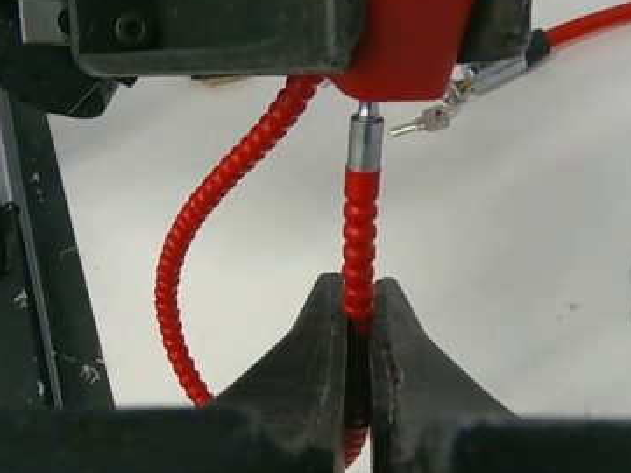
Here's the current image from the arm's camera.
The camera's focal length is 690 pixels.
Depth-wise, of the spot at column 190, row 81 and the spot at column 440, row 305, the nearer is the spot at column 440, row 305.
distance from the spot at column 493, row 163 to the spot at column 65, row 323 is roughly 31 cm
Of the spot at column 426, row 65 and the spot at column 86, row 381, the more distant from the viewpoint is the spot at column 86, row 381.
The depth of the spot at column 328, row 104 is 51 cm.
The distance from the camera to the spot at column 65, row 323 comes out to 49 cm.
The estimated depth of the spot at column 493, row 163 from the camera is 44 cm.
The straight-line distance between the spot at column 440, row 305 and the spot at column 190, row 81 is 30 cm.
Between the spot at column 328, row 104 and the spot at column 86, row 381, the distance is 25 cm.
